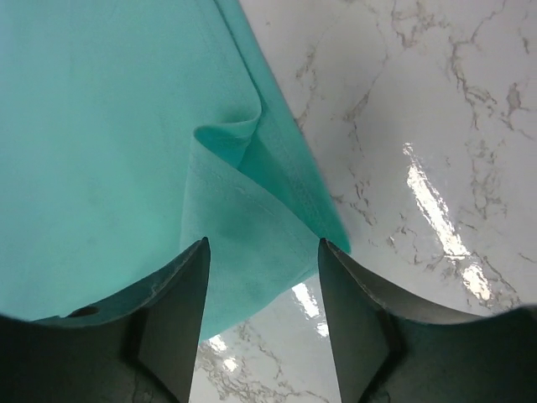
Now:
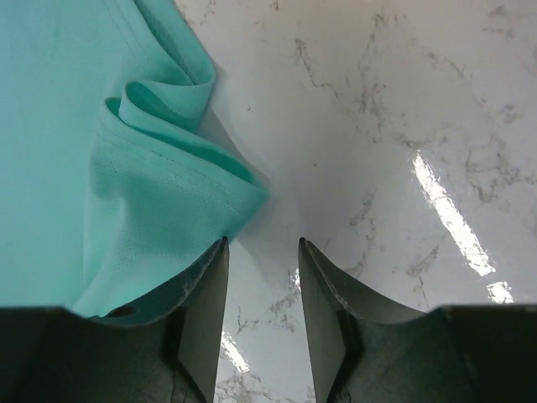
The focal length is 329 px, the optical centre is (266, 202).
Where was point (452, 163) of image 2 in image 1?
[380, 13]
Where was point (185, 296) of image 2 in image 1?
on the gripper
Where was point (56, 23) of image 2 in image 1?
out of view
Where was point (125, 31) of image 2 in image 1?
out of view
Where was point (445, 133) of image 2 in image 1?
out of view
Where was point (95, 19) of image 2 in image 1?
out of view
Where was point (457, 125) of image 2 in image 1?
out of view
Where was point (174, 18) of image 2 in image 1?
out of view
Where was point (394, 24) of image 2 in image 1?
out of view
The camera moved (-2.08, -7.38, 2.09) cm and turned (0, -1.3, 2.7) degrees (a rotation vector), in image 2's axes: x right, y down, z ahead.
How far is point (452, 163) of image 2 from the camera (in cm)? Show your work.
Same point in image 1: (380, 13)
Lens distortion: small
With the camera's turn undone = (380, 13) rotated by (0, 1.3, -2.7) degrees = (379, 6)
Parallax in y = 6 - 163 = -157 px
Pixels from centre = 6 - 202 = -196 px
Depth = (focal length * move down - pixels from centre * move ahead) / parallax = (329 * (-7.38) - (-196) * 2.09) / (-157) = (-2428.02 - (-409.64)) / (-157) = -2018.38 / (-157) = 12.9 cm
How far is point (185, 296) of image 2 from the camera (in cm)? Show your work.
Same point in image 1: it moves with the camera, so can't triangulate
Estimated depth ≈ 8.4 cm
